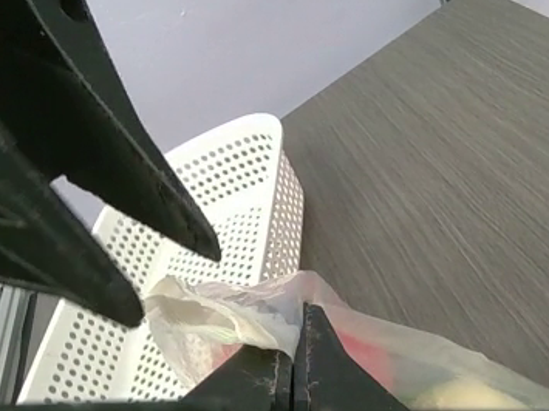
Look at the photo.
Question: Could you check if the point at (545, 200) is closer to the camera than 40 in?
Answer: Yes.

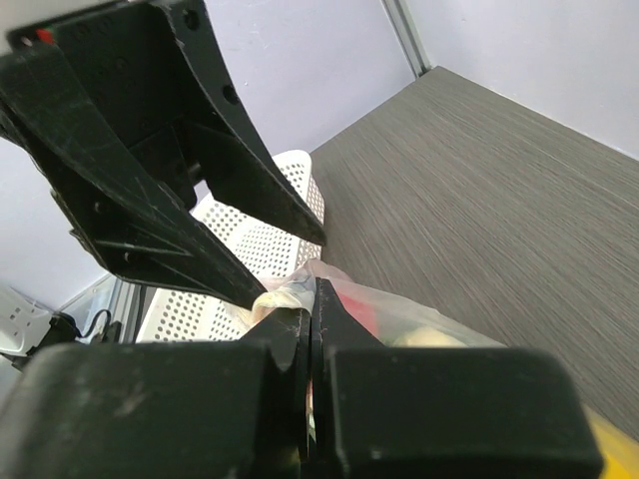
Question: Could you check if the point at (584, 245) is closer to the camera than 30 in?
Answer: Yes.

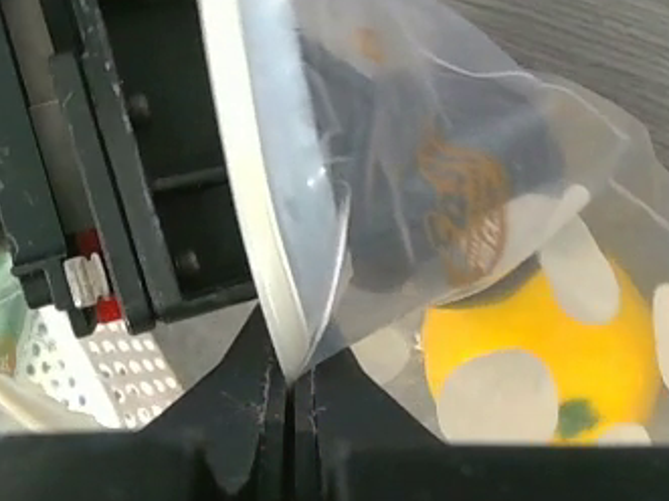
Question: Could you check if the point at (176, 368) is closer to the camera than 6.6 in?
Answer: No.

